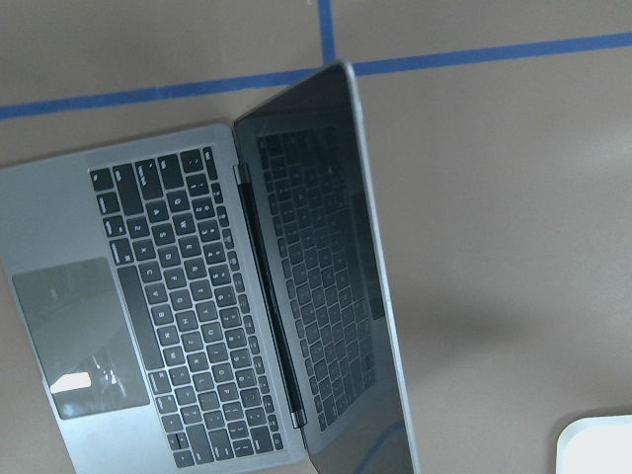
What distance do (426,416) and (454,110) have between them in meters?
0.272

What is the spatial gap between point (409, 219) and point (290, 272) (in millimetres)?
109

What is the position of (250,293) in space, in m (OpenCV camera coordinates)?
(-0.056, 0.047, 0.390)

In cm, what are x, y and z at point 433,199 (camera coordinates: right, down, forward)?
(9.7, -3.3, 38.2)

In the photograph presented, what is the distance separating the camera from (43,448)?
1.401ft

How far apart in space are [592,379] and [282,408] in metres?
0.280

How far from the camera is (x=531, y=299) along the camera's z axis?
398 mm

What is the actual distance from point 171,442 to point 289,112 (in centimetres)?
32.3

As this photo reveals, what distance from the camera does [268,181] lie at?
361mm

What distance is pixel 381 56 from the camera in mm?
360

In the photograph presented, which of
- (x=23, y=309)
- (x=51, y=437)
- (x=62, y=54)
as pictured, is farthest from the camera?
(x=51, y=437)

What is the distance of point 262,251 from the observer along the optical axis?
0.385 m

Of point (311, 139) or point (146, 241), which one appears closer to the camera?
point (311, 139)

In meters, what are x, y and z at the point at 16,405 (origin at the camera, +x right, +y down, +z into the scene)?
(-0.275, 0.153, 0.419)

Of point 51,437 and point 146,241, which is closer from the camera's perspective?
point 146,241

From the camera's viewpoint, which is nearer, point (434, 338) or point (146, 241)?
point (146, 241)

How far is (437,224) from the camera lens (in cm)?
38.6

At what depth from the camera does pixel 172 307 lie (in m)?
0.393

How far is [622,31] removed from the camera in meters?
0.354

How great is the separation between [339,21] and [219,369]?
30.6 centimetres

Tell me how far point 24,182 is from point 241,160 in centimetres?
17.9

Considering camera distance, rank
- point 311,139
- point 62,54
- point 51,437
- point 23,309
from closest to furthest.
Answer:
point 311,139 → point 62,54 → point 23,309 → point 51,437

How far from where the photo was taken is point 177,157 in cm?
36.7
